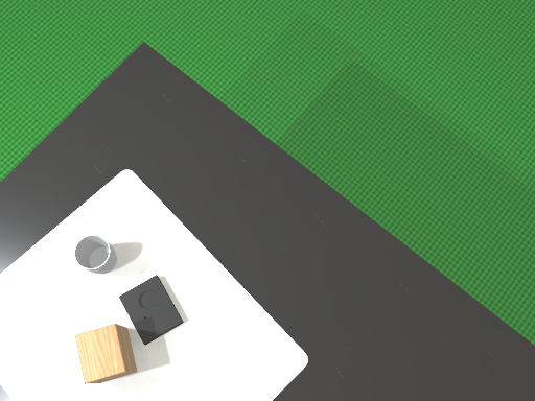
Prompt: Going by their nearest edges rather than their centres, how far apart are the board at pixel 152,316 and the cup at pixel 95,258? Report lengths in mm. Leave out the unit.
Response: 46

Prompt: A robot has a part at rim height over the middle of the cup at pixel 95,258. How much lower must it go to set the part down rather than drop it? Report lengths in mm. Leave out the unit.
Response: 68

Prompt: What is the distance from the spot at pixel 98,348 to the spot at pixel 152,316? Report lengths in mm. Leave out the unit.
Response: 111

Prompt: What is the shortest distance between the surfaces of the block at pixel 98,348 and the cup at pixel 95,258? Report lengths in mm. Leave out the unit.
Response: 94

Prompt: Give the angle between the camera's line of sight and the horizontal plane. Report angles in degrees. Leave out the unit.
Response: 73

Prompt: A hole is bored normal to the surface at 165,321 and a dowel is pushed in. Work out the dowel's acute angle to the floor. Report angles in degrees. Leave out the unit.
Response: 90

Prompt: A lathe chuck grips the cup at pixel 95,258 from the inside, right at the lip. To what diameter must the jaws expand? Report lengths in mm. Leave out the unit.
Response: 53

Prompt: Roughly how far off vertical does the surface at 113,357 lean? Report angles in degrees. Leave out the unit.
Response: 90

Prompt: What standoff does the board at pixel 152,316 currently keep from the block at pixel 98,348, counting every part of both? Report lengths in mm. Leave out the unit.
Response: 12

